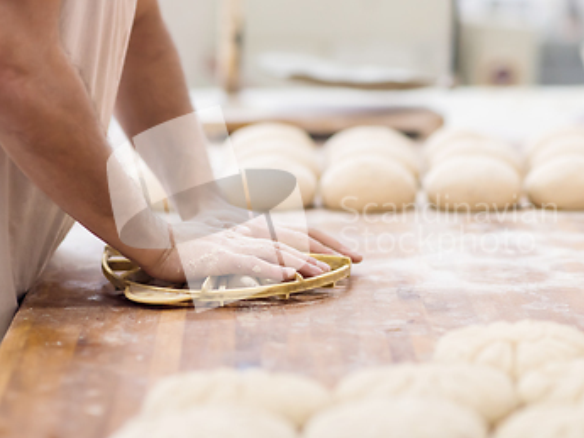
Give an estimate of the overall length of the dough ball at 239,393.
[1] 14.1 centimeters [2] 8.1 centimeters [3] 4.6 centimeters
[1] 14.1 centimeters
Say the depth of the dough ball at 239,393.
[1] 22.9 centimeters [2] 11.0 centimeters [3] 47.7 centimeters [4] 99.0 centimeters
[4] 99.0 centimeters
